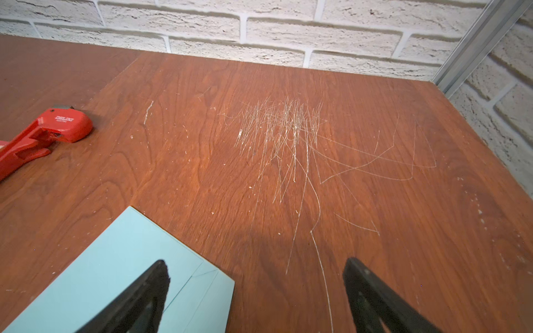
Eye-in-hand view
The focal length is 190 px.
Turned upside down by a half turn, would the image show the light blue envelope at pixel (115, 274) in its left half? no
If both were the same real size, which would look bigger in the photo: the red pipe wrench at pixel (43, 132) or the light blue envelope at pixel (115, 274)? the light blue envelope
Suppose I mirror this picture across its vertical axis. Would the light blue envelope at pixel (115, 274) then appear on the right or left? right
